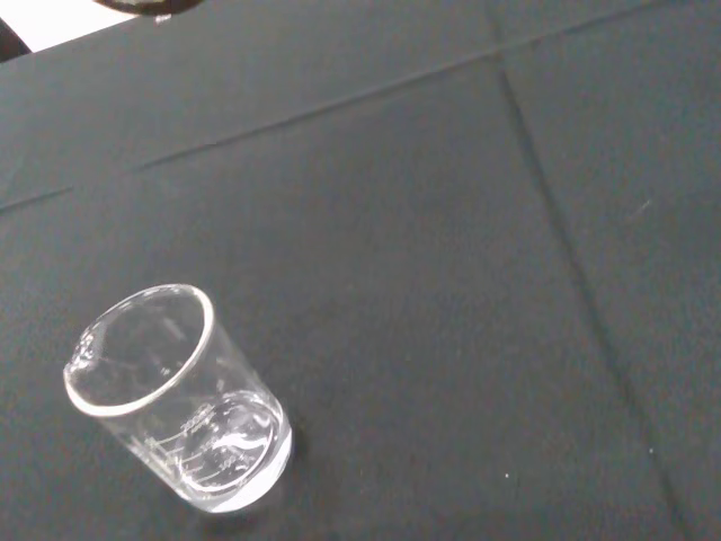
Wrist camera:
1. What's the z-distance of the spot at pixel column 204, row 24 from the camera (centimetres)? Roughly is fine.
76
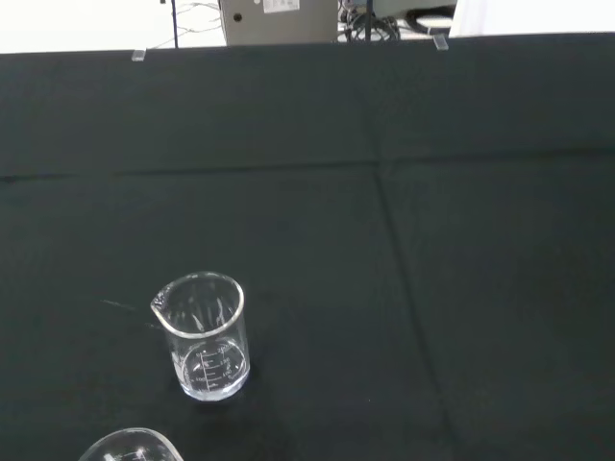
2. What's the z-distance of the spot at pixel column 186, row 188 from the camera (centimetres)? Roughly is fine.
72
